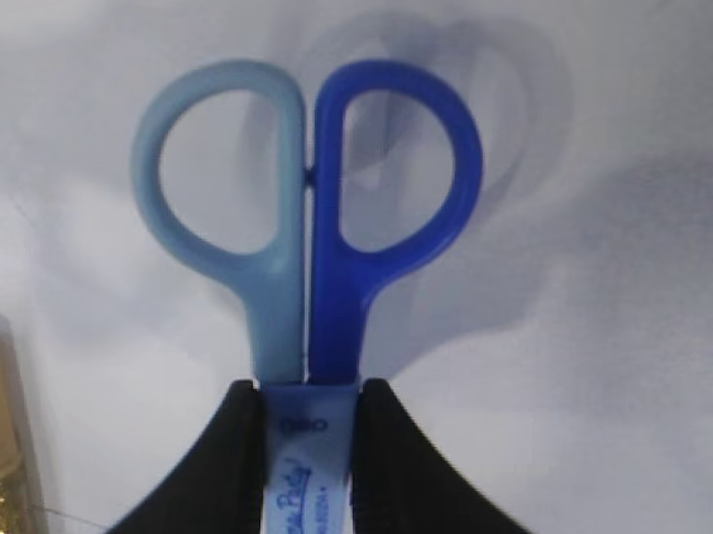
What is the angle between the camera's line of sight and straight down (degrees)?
26
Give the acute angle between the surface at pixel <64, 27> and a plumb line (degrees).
90
